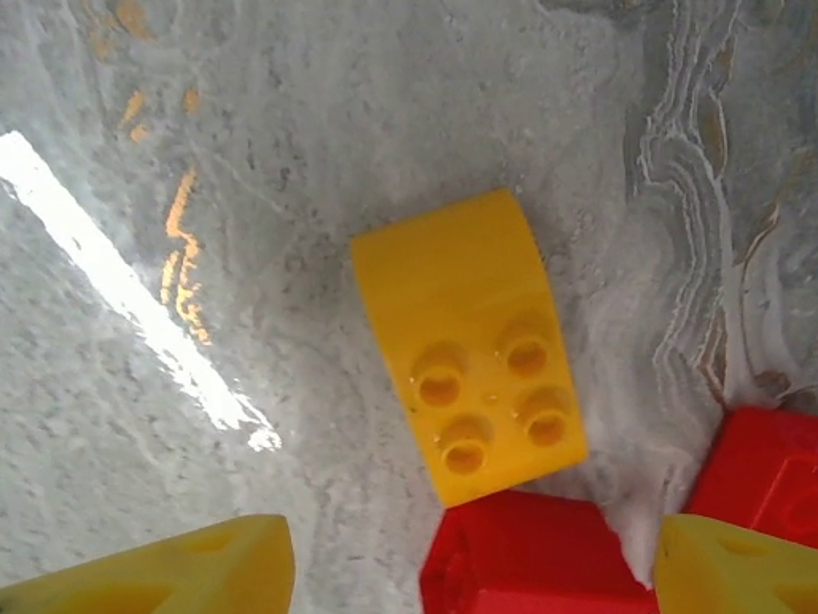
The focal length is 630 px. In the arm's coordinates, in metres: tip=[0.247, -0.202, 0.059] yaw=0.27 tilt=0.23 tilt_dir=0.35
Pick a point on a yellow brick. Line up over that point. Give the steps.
Yellow brick: at (465, 345)
Spot straight below the gripper: (441, 446)
Gap right in the picture ≈ 0.005 m
Gap up in the picture ≈ 0.019 m
Picture right, in the arm's axes = (cos(yaw), sin(yaw)) = (cos(0.27), sin(0.27)) = (0.964, 0.267)
Picture up, in the arm's axes = (-sin(yaw), cos(yaw)) = (-0.267, 0.964)
Move = gap right × picture right + gap up × picture up = 0.005 × (0.964, 0.267) + 0.019 × (-0.267, 0.964) = (0.000, 0.020) m
Target = tip + move = (0.247, -0.202) + (0.000, 0.020) = (0.247, -0.182) m
Distance to move = √(0.000² + 0.020²) = 0.02000 m
Already lined up (within 0.02 m)? 0.02000 ≥ 0.02, so no
